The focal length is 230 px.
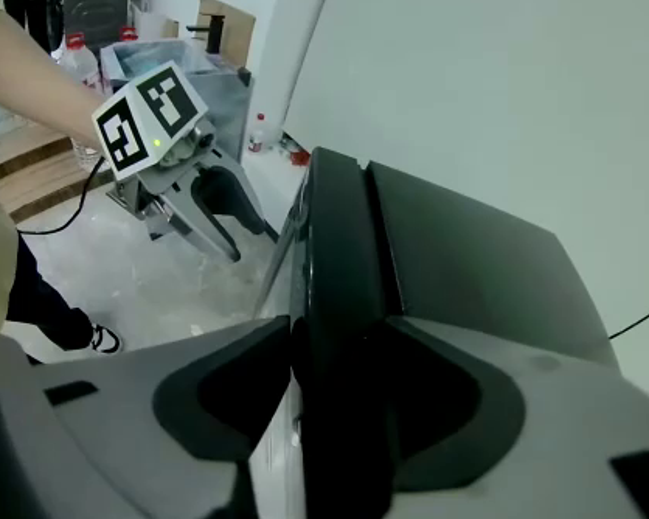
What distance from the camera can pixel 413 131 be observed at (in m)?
0.70

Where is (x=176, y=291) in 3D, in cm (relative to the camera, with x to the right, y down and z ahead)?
(-72.0, 18.0, 107.8)

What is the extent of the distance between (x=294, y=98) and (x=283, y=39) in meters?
0.30

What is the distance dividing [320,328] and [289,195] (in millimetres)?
1108

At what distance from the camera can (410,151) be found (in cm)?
75.1

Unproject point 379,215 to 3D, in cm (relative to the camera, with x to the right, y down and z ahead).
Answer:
(3.1, -2.4, 12.8)

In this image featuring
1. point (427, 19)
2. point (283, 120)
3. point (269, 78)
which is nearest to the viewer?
point (427, 19)

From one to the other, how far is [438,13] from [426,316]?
852 mm

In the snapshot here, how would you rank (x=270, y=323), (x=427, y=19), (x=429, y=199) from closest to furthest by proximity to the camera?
(x=270, y=323) → (x=429, y=199) → (x=427, y=19)

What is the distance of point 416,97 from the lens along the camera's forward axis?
0.62 m

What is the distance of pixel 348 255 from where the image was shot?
0.371 ft

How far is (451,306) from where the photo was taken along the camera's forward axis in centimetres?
11.4

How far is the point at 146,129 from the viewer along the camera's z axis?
0.14 metres

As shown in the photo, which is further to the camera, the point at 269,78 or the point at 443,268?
the point at 269,78

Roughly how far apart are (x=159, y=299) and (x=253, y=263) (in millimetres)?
515

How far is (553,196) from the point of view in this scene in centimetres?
51.5

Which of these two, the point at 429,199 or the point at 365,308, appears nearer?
the point at 365,308

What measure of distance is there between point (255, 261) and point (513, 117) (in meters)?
1.31

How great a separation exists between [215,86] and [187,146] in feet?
2.51

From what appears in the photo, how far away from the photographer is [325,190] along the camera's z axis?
4.91 inches

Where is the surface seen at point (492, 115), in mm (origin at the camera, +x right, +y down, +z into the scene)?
(501, -400, 509)

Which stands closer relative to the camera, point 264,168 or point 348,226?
point 348,226

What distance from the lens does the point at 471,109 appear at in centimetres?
53.9
